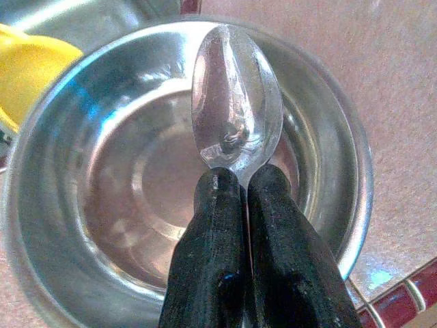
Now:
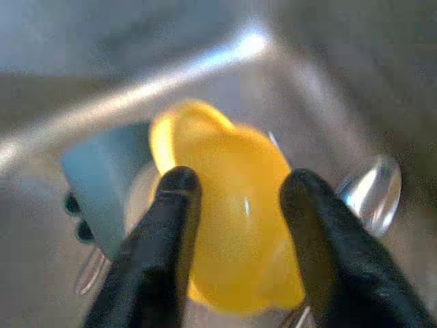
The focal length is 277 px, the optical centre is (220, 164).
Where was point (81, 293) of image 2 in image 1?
out of view
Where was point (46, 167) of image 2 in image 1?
out of view
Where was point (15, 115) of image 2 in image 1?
out of view
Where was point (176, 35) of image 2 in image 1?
out of view
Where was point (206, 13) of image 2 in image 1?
out of view
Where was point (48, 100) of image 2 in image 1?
out of view
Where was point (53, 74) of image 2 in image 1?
out of view
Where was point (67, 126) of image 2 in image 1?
out of view
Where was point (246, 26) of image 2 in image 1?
out of view
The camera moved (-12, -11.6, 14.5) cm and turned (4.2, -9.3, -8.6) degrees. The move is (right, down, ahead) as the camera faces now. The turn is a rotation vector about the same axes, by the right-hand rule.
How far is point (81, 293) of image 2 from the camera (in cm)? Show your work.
Match in image 1: out of view, so can't triangulate
Depth by eye ≈ 23.0 cm
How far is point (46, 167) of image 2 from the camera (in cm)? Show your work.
Match in image 1: out of view, so can't triangulate
Depth by eye ≈ 28.0 cm
